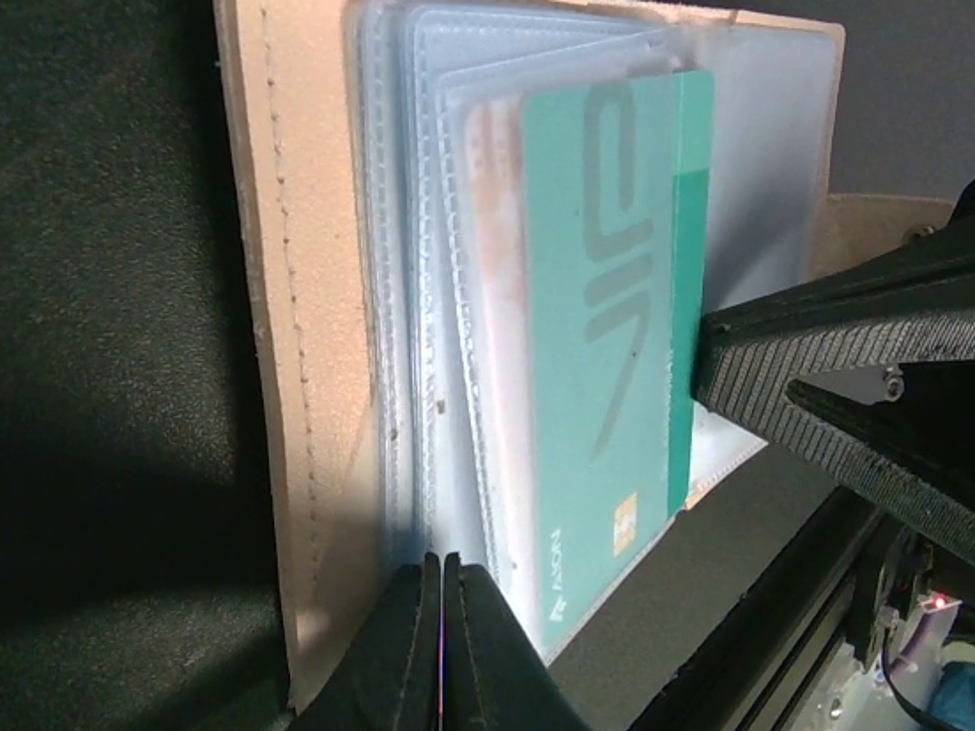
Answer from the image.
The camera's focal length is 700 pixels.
Prompt: In this photo, is the teal credit card on the right or the left side of the gripper?
A. left
B. right
Response: B

Prompt: do the fingertips overshoot the teal credit card when the gripper goes 1 centimetre forward?
A. No
B. Yes
Response: A

